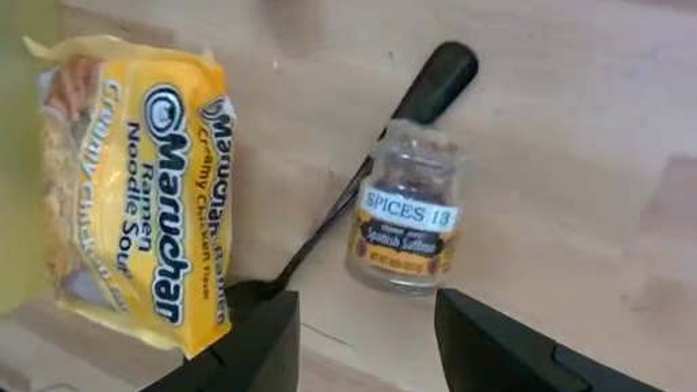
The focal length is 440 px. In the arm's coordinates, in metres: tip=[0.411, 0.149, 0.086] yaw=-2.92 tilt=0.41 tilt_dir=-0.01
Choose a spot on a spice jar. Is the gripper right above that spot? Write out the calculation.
Spice jar: at (404, 224)
Where the gripper would land: (422, 255)
Gap right in the picture ≈ -0.006 m
Gap up in the picture ≈ 0.011 m
Picture right, in the arm's axes = (cos(yaw), sin(yaw)) = (cos(-2.92), sin(-2.92)) = (-0.976, -0.220)
Picture up, in the arm's axes = (-sin(yaw), cos(yaw)) = (0.220, -0.976)
Move = gap right * picture right + gap up * picture up = -0.006 * (-0.976, -0.220) + 0.011 * (0.220, -0.976) = (0.008, -0.009) m
Target = tip + move = (0.411, 0.149) + (0.008, -0.009) = (0.419, 0.140) m
Distance to move = sqrt(0.008^2 + (-0.009)^2) = 0.012 m
Lined up (within 0.02 m)? 0.012 < 0.02, so yes
